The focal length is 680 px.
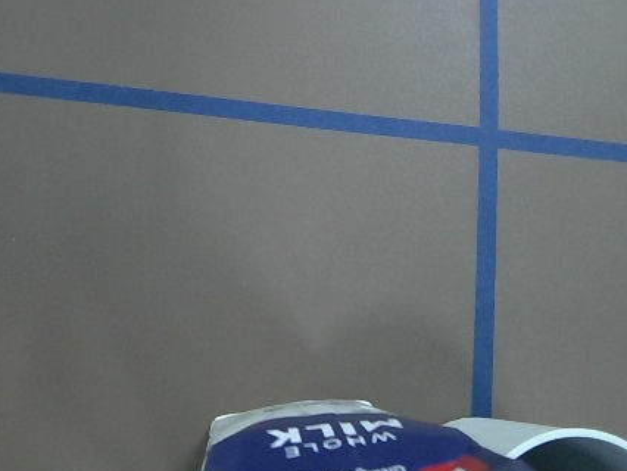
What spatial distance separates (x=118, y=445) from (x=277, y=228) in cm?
12.2

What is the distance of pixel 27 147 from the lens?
322 millimetres

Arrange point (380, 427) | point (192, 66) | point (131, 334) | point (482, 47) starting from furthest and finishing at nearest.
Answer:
1. point (482, 47)
2. point (192, 66)
3. point (131, 334)
4. point (380, 427)

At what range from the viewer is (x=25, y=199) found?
0.318 metres

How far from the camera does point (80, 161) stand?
324mm

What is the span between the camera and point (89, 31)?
336mm

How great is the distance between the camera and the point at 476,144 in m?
0.351

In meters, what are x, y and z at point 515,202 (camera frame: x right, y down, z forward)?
(0.102, -0.017, 0.348)

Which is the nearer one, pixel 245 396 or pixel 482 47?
pixel 245 396

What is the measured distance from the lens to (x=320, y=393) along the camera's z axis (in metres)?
0.320

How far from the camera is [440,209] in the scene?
0.343 meters

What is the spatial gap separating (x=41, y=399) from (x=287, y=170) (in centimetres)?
15.5

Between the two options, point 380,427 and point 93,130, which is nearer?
point 380,427

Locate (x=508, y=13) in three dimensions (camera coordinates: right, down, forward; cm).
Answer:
(10.4, -11.8, 36.7)

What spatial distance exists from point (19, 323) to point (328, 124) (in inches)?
6.83

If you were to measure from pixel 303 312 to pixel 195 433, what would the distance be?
0.074 m

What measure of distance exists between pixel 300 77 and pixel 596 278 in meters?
0.180

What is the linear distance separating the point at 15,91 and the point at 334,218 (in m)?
0.166

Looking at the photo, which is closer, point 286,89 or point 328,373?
point 328,373

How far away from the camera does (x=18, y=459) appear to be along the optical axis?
29.9 cm

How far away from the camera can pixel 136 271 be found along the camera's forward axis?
0.319m

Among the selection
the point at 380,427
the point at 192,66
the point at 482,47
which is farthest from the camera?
the point at 482,47

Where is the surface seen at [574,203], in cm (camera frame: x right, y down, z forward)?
(13.3, -1.6, 35.2)
